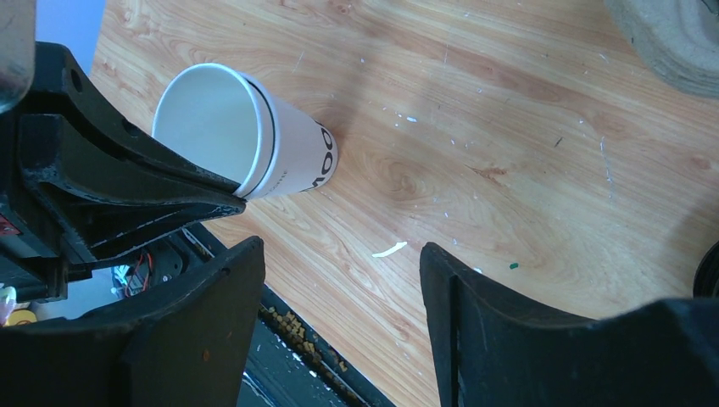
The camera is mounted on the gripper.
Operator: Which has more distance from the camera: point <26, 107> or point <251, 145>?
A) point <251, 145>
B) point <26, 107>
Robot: A)
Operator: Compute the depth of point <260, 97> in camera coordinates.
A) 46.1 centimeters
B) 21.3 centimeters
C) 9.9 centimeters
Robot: B)
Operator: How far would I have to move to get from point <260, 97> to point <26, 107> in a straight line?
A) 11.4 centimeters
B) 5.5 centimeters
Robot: A)
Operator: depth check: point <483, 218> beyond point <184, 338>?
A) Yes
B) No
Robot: A)
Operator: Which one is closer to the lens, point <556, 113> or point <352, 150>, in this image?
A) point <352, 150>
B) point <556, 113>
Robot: B)
